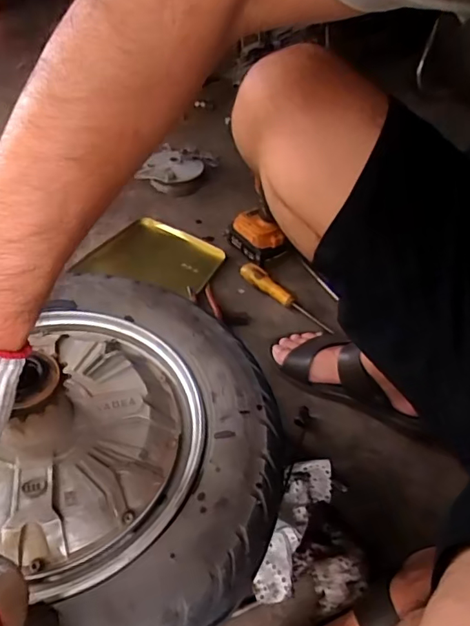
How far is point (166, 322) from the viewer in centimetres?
49.6

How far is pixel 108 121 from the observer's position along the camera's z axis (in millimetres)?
248

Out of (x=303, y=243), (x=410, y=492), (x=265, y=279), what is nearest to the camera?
(x=303, y=243)

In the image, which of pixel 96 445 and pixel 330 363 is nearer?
pixel 96 445

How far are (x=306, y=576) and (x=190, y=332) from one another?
0.995ft

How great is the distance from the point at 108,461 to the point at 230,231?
634 mm

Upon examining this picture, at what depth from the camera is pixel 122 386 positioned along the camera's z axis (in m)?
0.432

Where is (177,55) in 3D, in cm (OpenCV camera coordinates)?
(-2.8, -12.8, 25.1)

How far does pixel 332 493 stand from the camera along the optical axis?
2.034 ft

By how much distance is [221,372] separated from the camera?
1.474 feet

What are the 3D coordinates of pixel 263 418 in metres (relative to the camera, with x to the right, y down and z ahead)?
(0.024, 0.089, 0.423)

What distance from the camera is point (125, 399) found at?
0.419m

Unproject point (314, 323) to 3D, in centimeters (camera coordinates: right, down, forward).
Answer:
(13.2, 1.8, 82.8)

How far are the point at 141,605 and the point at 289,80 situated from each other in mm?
418

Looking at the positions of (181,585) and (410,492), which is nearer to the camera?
(181,585)

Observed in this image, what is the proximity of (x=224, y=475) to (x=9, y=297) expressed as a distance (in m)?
0.214

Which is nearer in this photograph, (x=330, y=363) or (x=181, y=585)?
(x=181, y=585)

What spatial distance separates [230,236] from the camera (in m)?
0.963

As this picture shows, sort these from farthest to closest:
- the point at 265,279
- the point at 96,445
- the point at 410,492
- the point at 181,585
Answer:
the point at 265,279, the point at 410,492, the point at 96,445, the point at 181,585

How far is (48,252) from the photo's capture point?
25.1 cm

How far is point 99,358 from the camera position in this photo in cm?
44.9

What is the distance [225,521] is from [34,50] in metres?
1.958

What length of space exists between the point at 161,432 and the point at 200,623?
14.2 cm
